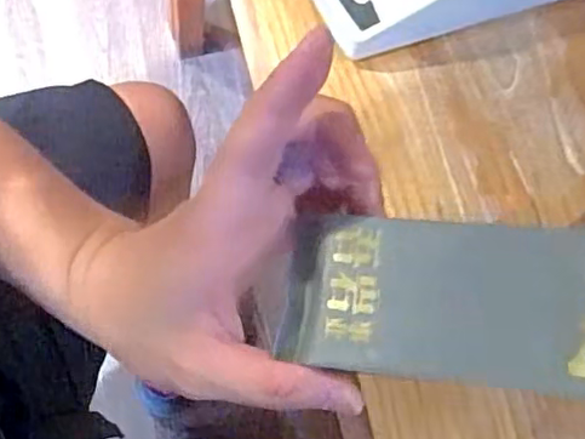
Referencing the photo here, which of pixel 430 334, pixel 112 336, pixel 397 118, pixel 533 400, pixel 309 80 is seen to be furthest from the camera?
pixel 397 118

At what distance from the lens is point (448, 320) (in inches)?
9.93

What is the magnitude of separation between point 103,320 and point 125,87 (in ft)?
1.374

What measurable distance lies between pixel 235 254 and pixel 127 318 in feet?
0.182

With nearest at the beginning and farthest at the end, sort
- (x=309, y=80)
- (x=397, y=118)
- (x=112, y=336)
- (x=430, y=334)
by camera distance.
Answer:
(x=309, y=80), (x=430, y=334), (x=112, y=336), (x=397, y=118)

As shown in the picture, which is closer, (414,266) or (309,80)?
(309,80)

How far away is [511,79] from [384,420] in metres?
0.237

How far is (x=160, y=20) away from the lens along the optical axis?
1.295 metres

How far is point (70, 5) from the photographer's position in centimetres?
129.9

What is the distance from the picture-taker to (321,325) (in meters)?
0.256

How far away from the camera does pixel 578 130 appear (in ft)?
1.621

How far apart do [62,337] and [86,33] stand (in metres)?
0.880

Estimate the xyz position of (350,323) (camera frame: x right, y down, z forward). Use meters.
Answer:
(0.020, 0.036, 0.254)

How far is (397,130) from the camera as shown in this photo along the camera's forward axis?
19.33 inches

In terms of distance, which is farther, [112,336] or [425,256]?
[112,336]

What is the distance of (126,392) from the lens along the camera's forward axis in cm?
104.3

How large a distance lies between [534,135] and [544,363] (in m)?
0.276

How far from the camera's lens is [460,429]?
0.430m

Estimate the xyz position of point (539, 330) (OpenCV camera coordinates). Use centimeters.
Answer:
(7.9, 3.7, 24.7)

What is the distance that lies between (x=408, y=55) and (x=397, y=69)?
0.042ft

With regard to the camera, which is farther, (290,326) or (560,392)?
(290,326)

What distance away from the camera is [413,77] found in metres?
0.498

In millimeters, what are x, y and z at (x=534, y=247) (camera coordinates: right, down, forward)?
(79, 10, 254)
